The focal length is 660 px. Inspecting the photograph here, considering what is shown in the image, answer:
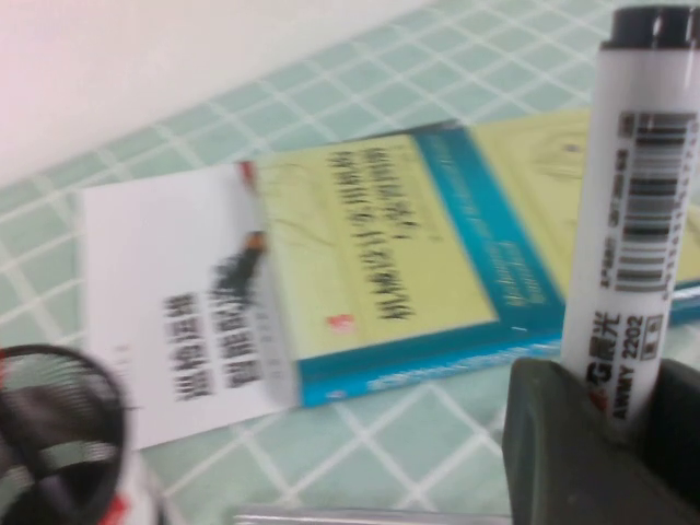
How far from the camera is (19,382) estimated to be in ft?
0.84

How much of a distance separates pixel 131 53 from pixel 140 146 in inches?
2.58

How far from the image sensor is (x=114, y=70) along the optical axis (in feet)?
1.57

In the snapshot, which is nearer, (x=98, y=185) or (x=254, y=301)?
(x=254, y=301)

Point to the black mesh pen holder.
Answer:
[55, 431]

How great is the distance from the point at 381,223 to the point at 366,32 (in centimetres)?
26.7

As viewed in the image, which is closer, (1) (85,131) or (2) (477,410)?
(2) (477,410)

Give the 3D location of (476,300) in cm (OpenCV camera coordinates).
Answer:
(7.3, 1.6, 36.2)

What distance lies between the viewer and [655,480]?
0.07 meters

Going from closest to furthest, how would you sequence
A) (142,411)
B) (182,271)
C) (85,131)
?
(142,411)
(182,271)
(85,131)

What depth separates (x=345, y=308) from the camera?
35.8 cm

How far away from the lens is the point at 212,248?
422 mm

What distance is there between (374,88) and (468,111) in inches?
3.10

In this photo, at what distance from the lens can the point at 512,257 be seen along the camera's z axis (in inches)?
15.02

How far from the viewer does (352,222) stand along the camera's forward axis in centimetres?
40.2

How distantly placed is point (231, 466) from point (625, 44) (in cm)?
28.7

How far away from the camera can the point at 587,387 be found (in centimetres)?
10.5

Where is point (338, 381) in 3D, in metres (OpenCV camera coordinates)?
(-0.002, 0.057, 0.340)
